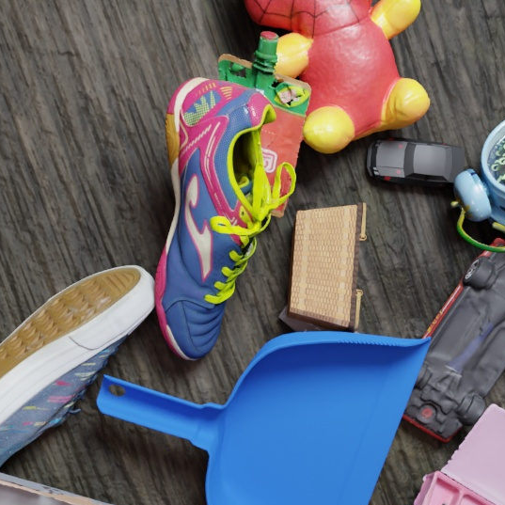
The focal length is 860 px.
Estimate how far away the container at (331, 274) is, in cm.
77.0
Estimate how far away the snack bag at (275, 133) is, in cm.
72.7
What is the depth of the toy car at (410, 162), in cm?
79.7
